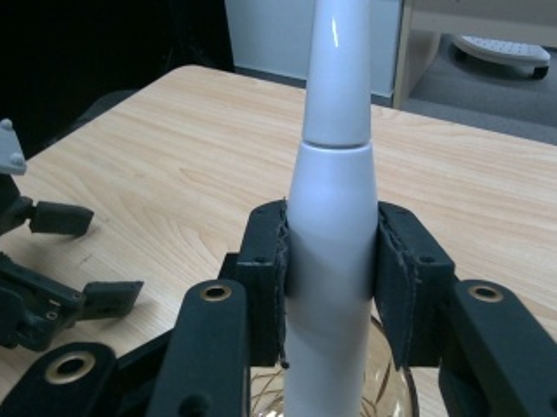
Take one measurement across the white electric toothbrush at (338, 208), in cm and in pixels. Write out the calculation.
Physical size ≈ 2.2 cm
Endpoints: (288, 207), (376, 209)
Size in pixels = √((376 - 288)² + (209 - 207)²) = 88 px
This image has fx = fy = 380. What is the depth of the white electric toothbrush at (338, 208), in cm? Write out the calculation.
Depth = focal length · physical size / size in pixels = 380 · 2.2 / 88 = 9.5 cm
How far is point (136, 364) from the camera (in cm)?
6.5
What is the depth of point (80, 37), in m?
1.30
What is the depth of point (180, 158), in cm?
37.1
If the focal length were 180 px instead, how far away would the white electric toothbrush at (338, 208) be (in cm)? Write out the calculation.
Depth = focal length · physical size / size in pixels = 180 · 2.2 / 88 = 4.5 cm
